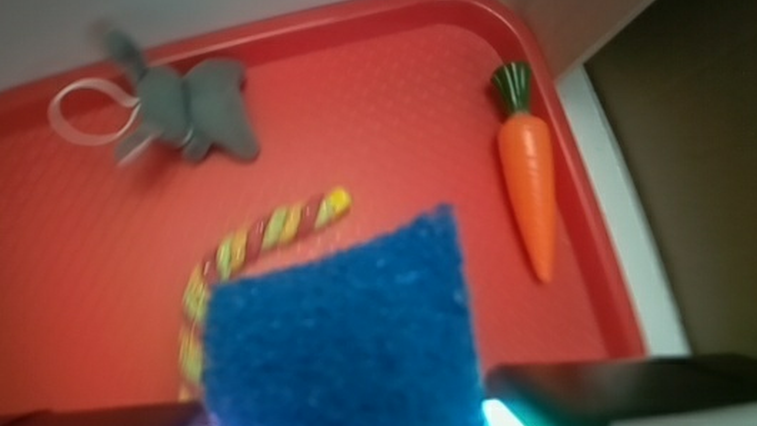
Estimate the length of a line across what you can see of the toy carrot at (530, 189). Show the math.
Physical span: about 12.8 cm
Opposite edges: (511, 63), (545, 282)
Span in the image = sqrt((545 - 511)^2 + (282 - 63)^2) = 222 px
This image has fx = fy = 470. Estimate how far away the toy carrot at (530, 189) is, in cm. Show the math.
Depth = focal length * physical span / span in the image = 470 * 12.8 / 222 = 27.1 cm
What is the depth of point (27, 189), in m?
0.25
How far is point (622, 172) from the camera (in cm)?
30.0
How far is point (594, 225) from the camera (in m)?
0.27
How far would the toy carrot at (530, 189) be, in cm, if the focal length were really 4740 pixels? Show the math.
Depth = focal length * physical span / span in the image = 4740 * 12.8 / 222 = 273.3 cm
